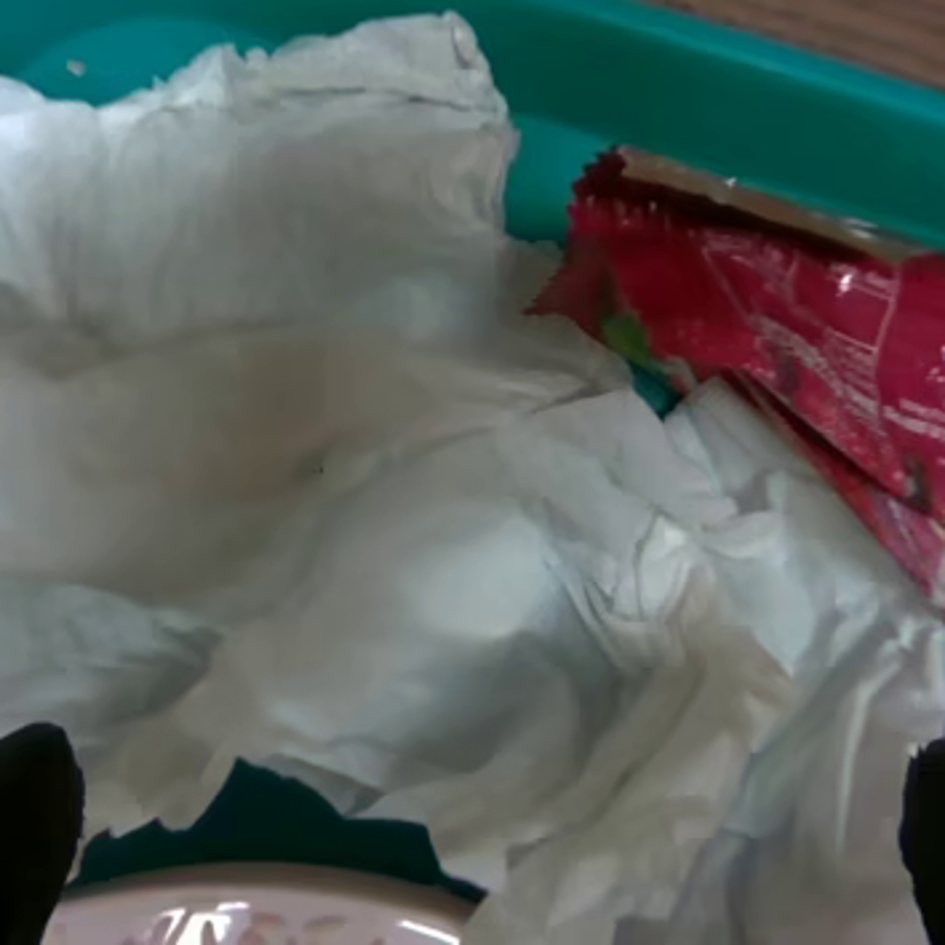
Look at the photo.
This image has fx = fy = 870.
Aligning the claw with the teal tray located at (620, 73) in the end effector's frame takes 1.8 cm to the right and 6.8 cm up.
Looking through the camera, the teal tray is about 12.3 cm away.
